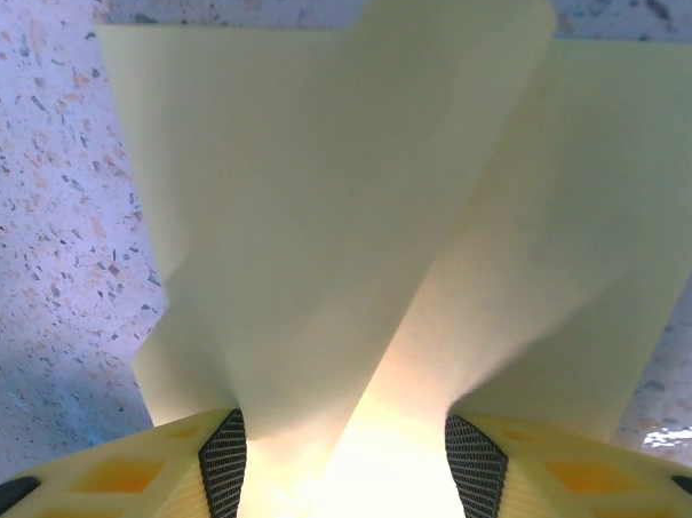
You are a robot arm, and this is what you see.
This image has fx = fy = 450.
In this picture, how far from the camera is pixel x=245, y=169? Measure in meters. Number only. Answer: 0.080
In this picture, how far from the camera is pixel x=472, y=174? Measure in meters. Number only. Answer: 0.065
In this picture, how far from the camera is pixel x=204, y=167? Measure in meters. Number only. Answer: 0.083
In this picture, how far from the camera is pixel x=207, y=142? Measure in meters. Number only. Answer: 0.080
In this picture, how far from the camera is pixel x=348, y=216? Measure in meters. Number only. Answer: 0.076
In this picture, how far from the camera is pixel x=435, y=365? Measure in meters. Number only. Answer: 0.085
